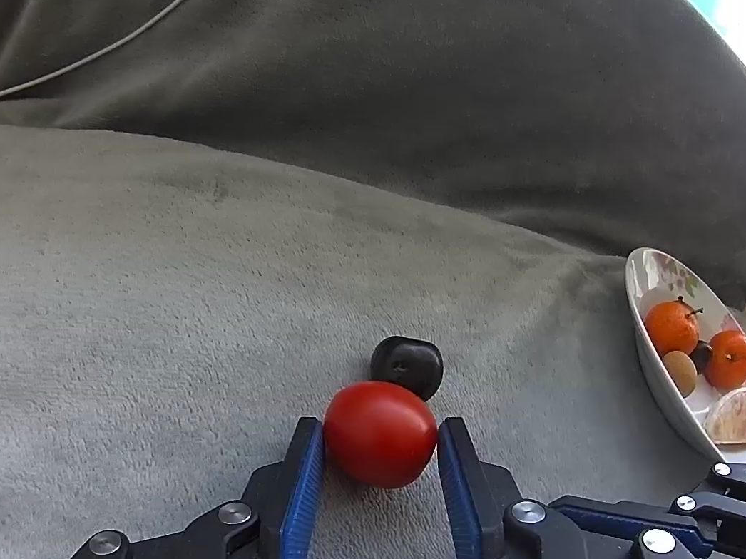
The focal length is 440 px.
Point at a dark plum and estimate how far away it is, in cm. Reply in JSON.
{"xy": [407, 365], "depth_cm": 14.2}
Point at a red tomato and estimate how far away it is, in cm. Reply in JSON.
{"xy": [380, 433], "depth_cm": 11.2}
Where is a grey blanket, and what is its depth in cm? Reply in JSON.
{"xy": [69, 342], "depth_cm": 11.3}
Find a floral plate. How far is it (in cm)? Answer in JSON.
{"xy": [650, 278], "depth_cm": 25.4}
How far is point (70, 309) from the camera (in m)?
0.120
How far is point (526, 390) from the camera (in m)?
0.176
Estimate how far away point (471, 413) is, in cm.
15.8
